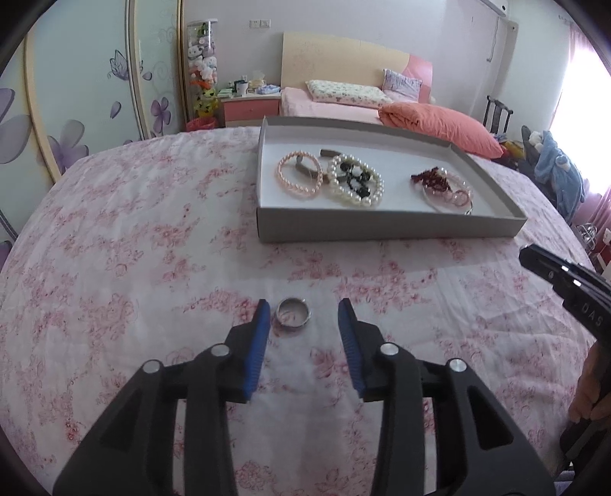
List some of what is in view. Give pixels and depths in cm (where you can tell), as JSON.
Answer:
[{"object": "silver ring", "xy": [293, 312]}, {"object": "floral bedspread", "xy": [134, 248], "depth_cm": 16.2}, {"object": "pink bed", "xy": [343, 107], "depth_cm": 141.3}]

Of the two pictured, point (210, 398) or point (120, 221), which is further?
point (120, 221)

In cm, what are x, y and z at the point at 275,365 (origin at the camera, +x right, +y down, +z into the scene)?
(-1.7, 6.6, 12.0)

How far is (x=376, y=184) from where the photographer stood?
0.777 feet

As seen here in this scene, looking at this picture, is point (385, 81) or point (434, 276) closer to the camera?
point (434, 276)

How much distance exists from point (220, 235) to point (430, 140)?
0.363 metres

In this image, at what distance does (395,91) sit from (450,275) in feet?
7.200

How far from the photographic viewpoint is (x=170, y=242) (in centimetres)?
17.1

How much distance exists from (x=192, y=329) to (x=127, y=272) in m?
0.080

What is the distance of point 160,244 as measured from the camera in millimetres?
169

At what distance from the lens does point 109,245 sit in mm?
161

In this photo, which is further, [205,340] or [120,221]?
[120,221]

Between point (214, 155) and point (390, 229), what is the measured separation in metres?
0.231

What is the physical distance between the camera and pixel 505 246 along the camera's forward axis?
0.208m

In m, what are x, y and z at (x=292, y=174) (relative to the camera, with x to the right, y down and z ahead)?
(-0.013, -0.079, 0.240)

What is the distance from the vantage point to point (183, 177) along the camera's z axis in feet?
0.767

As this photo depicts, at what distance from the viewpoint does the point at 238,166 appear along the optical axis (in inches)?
9.90

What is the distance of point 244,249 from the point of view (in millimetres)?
174
